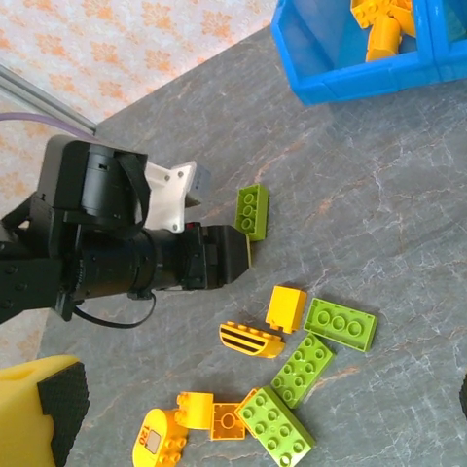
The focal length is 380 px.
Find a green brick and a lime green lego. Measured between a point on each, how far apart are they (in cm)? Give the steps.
Green brick: at (339, 323), depth ≈ 34.7 cm
Lime green lego: at (271, 422), depth ≈ 32.7 cm
Offset across the image ≈ 10.2 cm
Depth offset = 34.7 - 32.7 = 2.0 cm
Distance = √(offset across the image² + depth offset²) = √(10.2² + 2.0²) = 10.4 cm
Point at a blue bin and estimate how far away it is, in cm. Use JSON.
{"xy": [321, 43], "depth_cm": 44.7}
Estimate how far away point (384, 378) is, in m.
0.32
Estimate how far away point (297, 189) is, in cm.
44.1
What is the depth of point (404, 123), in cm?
39.1
